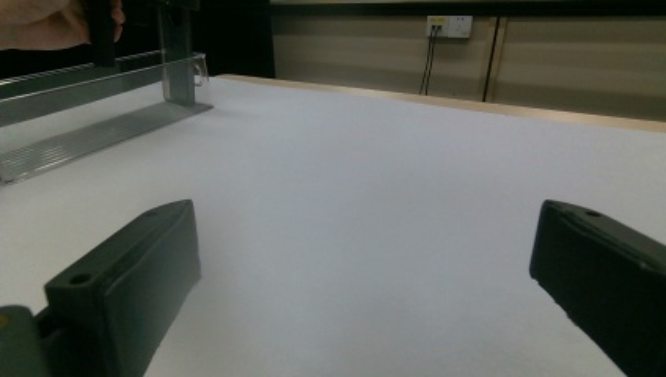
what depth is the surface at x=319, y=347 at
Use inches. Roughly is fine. Approximately 6 in.
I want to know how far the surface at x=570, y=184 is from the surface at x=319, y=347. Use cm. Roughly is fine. Approximately 24 cm.
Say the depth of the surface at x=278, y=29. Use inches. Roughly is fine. Approximately 67 in.
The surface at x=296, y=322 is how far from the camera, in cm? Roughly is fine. Approximately 18 cm.
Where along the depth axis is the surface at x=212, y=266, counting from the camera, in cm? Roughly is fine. Approximately 22 cm.
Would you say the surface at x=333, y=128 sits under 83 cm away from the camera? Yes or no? Yes.
